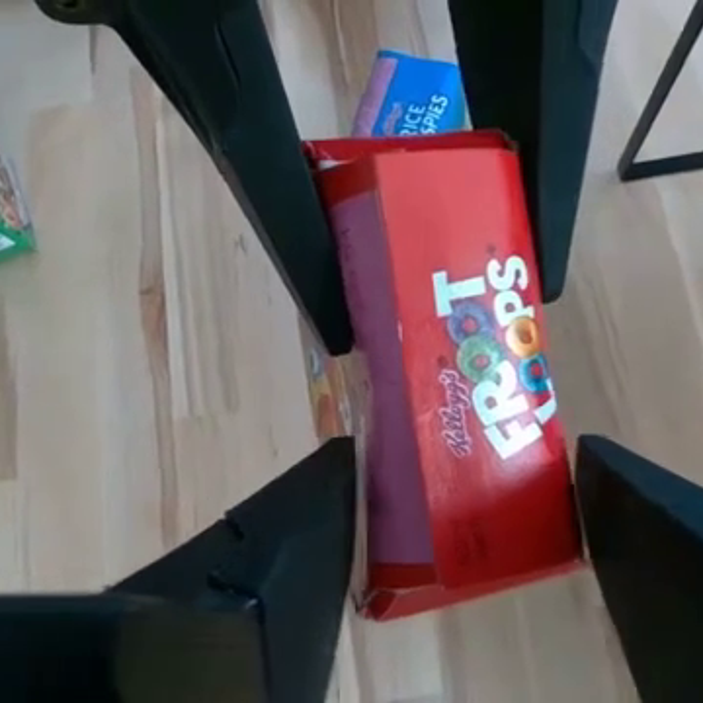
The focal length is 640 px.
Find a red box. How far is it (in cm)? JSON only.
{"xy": [473, 534], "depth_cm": 8.8}
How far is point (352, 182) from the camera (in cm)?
9.3
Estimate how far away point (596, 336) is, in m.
0.370
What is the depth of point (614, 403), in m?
0.360
